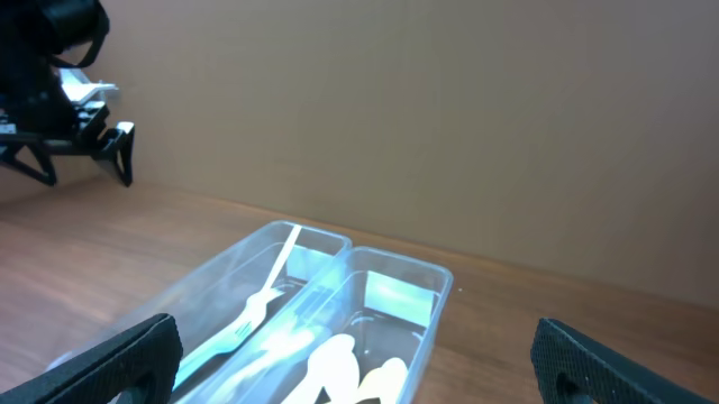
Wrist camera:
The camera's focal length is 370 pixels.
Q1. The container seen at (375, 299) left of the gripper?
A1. No

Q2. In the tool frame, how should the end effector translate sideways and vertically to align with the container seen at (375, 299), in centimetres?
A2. Right by 2.4 centimetres, down by 25.0 centimetres

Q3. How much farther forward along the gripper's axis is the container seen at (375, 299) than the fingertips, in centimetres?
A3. 31.7 centimetres

